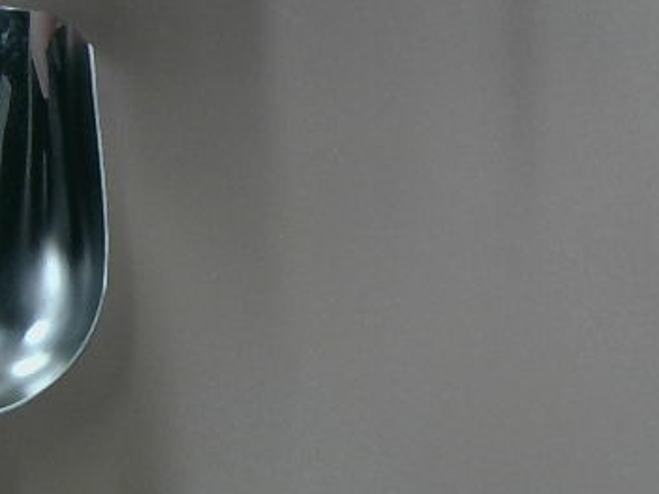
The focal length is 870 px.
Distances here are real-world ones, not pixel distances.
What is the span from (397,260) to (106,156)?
11.7 centimetres

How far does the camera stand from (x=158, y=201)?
33.6 cm

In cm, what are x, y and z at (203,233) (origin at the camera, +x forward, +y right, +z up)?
(33.7, -4.8, 0.5)

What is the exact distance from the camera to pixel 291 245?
33.8 centimetres

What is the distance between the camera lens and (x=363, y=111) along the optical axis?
0.33 meters

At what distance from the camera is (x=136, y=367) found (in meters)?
0.34

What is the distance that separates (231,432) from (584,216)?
0.534 ft

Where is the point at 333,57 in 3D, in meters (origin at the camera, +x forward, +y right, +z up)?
(0.331, 0.002, 0.072)

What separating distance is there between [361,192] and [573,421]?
0.415 feet

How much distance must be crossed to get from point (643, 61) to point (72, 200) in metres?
0.22

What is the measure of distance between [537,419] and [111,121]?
0.665 feet

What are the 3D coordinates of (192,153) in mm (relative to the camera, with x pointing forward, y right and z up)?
(334, -51, 36)

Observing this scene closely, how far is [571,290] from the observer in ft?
1.11

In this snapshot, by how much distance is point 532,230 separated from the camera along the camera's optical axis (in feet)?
1.11

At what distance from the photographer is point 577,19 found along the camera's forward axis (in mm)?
330

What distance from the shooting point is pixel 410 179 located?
1.100ft

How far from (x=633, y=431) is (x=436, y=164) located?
136mm

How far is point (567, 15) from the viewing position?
330 mm
